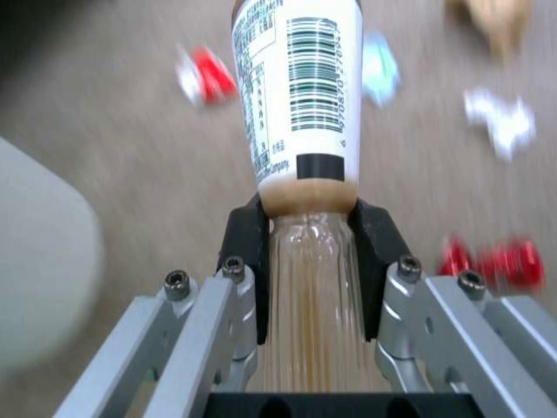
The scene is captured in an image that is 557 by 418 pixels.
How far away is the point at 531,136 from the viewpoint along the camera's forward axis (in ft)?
1.66

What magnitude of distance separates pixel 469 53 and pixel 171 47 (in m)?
0.79

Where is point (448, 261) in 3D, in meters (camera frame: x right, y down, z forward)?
(0.254, 0.061, 0.426)

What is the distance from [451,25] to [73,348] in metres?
0.94

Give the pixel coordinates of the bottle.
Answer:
[297, 98]

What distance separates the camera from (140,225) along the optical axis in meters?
0.57

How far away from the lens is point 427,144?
1.793 ft

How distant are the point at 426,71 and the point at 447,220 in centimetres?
28.9

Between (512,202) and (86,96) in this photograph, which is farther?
(86,96)

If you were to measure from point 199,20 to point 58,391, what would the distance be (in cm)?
80.5

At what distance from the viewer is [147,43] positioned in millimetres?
888

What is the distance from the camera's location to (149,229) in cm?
56.9

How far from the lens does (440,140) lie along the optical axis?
0.55 m

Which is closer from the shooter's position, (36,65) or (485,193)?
(485,193)

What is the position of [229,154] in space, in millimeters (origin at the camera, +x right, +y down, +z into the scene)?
(-111, -89, 620)

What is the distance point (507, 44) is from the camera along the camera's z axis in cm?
54.6

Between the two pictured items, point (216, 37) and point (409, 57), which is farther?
point (216, 37)

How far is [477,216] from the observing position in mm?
466
